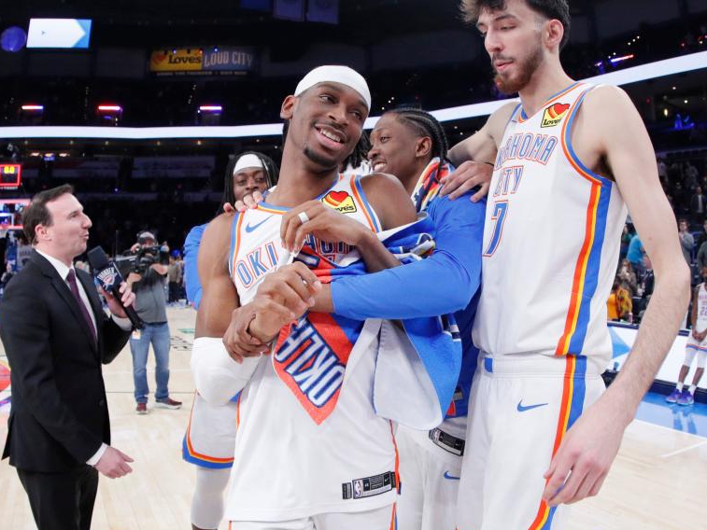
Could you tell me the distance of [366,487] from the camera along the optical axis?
152 cm

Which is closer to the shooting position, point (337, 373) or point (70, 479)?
point (337, 373)

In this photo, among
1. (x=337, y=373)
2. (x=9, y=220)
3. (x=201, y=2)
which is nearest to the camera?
(x=337, y=373)

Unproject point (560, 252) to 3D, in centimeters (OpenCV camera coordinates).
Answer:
(50, -3, 159)

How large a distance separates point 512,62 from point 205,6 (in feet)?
83.2

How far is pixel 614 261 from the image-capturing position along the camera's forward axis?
65.0 inches

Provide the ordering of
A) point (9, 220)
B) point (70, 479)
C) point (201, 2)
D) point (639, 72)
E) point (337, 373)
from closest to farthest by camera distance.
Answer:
1. point (337, 373)
2. point (70, 479)
3. point (639, 72)
4. point (9, 220)
5. point (201, 2)

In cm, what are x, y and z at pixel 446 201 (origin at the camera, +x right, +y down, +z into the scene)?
(25, -17, 172)

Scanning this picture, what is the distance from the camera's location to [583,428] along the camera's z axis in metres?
1.29

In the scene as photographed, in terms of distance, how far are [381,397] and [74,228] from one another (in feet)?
6.52

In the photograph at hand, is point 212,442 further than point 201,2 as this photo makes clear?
No

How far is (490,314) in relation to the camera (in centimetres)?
166

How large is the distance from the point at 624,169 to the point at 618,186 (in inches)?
1.6

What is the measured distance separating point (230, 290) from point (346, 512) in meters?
0.59

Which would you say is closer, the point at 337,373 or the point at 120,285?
the point at 337,373

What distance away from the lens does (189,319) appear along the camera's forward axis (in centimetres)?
1533

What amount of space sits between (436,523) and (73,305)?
1792 millimetres

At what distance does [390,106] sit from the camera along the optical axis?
991 inches

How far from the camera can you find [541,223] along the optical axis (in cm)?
160

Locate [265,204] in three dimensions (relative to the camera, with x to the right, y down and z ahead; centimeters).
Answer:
(-23, -16, 169)

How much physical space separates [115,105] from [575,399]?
29.1 m

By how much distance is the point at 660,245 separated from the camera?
143cm

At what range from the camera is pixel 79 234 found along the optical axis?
9.68ft
